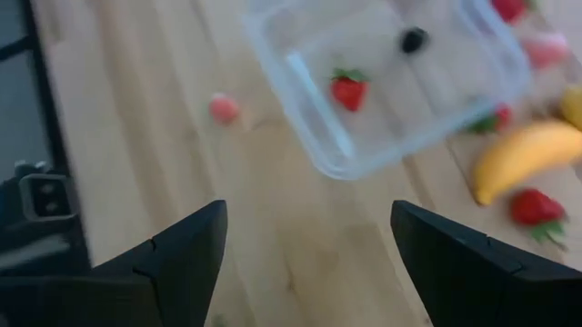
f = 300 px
Suppose the pink berry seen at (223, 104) gets towed away from the banana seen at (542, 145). Which side of the pink berry is at the front, left or right?
Answer:
left
Which half of the frame is the better place to drop a tool that must not touch the banana, left or right?
Answer:
left
When laying out callouts, which side of the pink berry, right or left, is farther from the gripper?
Answer:
left
